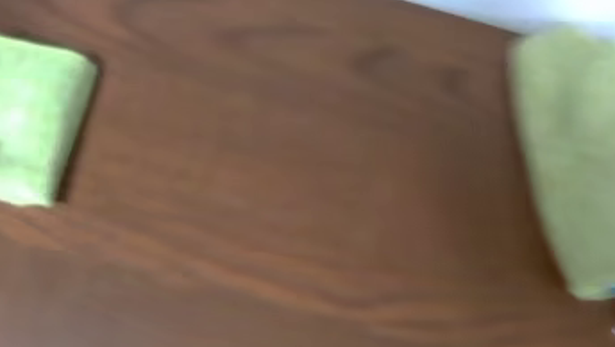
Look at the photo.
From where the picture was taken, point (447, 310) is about 511 mm away.
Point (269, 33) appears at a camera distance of 591 mm.
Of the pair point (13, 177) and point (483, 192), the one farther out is point (483, 192).
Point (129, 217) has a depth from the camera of 498 mm.
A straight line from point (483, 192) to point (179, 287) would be 298 mm long.
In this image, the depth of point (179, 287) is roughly 482 mm.
